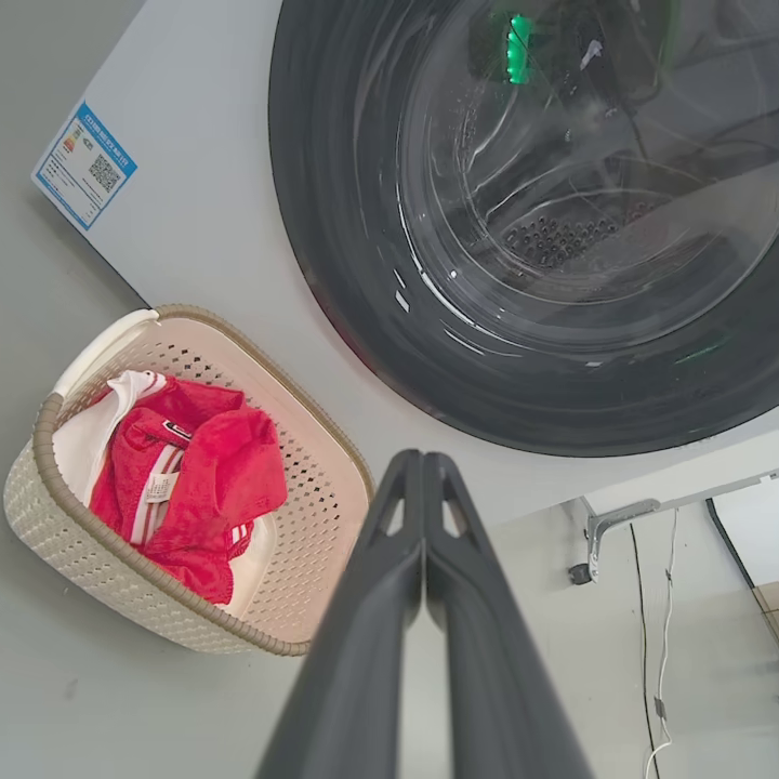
> Assuming grippers parked at each side edge of the image and the closer one picks things up, will the left gripper pick up the basket near x=179, y=342?
Yes
> To turn away from the washing machine near x=597, y=230, should the wrist camera pan right or left?
Left
